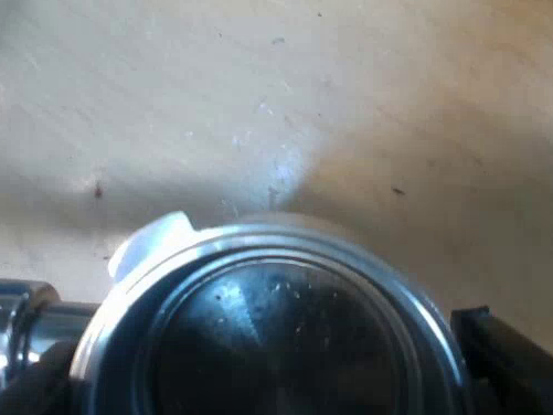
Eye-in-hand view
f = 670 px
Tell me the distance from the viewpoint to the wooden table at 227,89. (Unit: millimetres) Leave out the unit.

221

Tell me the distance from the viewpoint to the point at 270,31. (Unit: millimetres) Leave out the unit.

216

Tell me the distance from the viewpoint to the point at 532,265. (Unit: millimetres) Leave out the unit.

213

